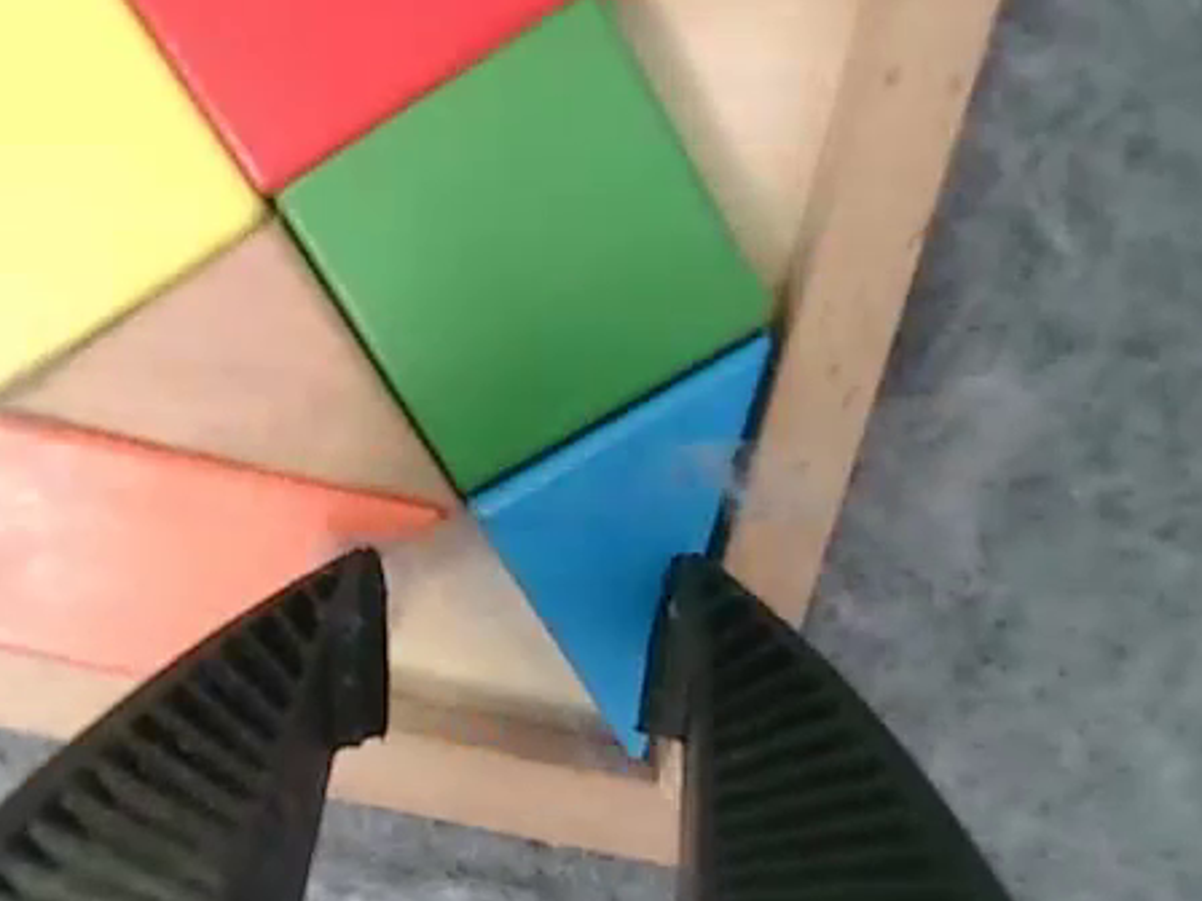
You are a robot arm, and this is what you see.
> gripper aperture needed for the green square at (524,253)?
The true width of the green square at (524,253) is 3.8 cm.
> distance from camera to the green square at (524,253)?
The distance between the lens and the green square at (524,253) is 12.7 cm.
